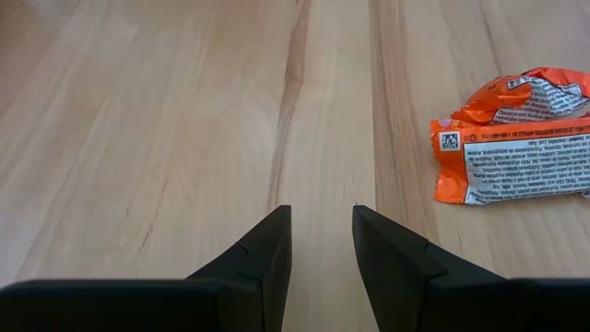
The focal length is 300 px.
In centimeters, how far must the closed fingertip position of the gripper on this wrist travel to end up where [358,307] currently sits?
3.5

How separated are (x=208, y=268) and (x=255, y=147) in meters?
0.087

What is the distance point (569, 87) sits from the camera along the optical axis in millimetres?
138

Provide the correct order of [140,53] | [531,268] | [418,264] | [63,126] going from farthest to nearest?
[140,53]
[63,126]
[531,268]
[418,264]

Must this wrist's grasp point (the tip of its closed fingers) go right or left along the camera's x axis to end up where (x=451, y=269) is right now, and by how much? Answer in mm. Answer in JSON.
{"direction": "right", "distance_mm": 21}

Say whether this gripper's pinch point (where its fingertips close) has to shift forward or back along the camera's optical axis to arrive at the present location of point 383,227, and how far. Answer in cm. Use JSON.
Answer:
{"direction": "back", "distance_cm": 2.5}

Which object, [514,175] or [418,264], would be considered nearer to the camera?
[418,264]

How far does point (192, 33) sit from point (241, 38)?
0.100 ft

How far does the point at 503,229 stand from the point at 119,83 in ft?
0.661

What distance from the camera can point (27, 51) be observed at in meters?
0.172

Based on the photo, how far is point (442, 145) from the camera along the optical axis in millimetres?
128

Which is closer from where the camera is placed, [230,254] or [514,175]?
[230,254]

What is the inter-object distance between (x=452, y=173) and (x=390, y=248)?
0.078 m

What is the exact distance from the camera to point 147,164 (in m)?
0.138

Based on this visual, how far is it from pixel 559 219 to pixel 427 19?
135 millimetres

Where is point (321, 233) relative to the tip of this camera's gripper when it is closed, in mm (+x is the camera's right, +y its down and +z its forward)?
(0, 8, 15)

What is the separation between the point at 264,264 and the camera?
6.5 centimetres

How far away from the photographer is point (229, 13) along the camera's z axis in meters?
0.189

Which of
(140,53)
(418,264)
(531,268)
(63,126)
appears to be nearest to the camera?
(418,264)

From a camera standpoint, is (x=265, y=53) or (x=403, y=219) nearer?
(x=403, y=219)

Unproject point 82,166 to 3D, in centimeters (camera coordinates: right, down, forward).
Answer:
(-10.0, -0.1, 13.8)

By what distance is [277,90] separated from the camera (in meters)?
0.160

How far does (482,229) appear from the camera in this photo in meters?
0.126

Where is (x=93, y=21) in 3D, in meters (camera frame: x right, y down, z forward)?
(-0.128, -0.092, 0.185)

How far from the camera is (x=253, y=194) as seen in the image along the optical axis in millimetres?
132

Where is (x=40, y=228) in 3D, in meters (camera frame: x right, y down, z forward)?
(-0.108, 0.025, 0.124)
